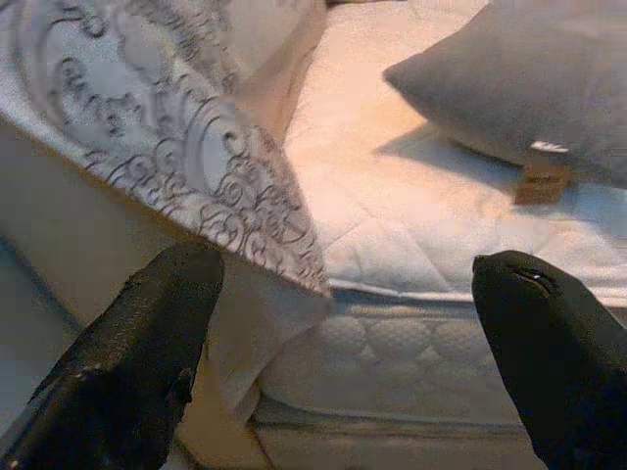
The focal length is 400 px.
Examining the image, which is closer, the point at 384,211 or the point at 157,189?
the point at 157,189

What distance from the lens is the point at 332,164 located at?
505 mm

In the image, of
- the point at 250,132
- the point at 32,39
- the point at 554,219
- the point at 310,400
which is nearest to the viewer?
the point at 32,39

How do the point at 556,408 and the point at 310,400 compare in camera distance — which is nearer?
the point at 556,408

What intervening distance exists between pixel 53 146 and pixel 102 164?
24 millimetres

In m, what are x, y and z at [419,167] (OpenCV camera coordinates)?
(0.125, -0.084, 0.479)

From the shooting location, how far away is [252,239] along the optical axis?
295 mm

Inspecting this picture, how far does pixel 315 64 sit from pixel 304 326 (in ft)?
2.066

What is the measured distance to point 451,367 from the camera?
46.4 centimetres

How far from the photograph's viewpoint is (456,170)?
0.466 metres

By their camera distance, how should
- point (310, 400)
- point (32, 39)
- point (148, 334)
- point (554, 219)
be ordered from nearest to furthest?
1. point (148, 334)
2. point (32, 39)
3. point (554, 219)
4. point (310, 400)

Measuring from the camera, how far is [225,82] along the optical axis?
1.637 ft

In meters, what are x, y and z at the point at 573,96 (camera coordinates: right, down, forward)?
(0.232, -0.127, 0.355)

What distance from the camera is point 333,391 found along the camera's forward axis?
52.2 centimetres

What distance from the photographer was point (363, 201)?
0.449m

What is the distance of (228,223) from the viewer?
0.281 meters

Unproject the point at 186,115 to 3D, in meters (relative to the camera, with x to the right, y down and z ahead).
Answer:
(-0.088, -0.084, 0.273)

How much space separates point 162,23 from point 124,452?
0.432 meters

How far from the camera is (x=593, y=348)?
2.44 inches

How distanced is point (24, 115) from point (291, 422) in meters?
0.522

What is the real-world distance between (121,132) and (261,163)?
0.366ft

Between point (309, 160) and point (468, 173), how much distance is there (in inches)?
7.80

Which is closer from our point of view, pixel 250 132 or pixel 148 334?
pixel 148 334
